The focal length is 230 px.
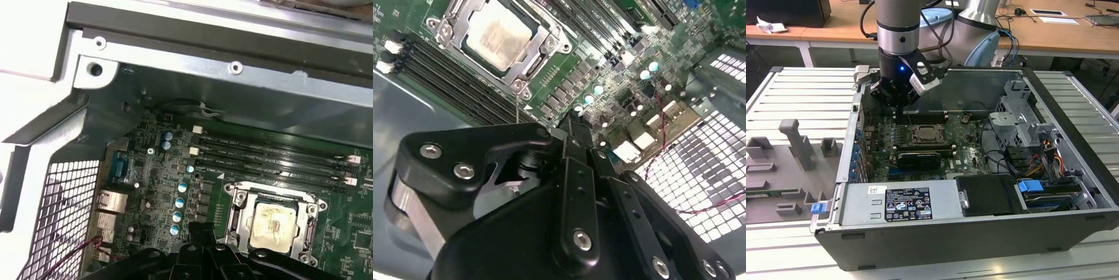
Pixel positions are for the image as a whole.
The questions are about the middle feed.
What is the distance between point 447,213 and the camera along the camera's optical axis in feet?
0.218

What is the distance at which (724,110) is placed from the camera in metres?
0.175

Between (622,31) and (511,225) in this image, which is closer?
(511,225)

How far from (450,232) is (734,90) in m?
0.194

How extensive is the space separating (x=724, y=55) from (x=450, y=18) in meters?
0.216

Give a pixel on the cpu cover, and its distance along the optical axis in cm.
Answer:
[451, 26], 18.0 cm

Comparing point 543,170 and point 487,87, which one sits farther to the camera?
point 487,87

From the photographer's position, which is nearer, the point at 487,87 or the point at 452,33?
the point at 452,33

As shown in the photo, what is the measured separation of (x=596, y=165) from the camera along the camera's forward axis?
112mm

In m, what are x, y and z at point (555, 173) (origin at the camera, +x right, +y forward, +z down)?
(-0.001, 0.101, 0.015)

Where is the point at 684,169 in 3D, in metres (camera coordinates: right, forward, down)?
(0.097, 0.175, 0.023)

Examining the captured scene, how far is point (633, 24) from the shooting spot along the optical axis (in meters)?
0.179

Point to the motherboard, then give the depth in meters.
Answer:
[617,69], 0.185 meters

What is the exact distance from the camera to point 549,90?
213mm

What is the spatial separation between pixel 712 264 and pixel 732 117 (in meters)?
0.129

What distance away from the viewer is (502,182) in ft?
0.333

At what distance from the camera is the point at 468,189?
0.217ft

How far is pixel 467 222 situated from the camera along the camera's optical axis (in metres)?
0.067

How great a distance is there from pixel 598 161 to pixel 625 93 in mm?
120

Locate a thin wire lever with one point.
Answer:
(517, 112)
